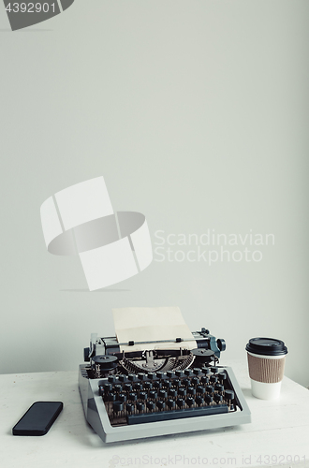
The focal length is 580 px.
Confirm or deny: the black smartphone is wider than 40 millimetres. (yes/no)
yes

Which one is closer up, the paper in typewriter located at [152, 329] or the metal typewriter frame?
metal typewriter frame

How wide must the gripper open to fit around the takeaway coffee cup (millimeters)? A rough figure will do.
75

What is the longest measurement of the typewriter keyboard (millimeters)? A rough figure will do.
249

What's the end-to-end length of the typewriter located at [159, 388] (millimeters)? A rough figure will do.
311

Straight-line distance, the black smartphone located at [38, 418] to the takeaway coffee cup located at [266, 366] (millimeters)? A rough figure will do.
473

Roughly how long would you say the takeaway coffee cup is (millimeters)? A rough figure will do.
128

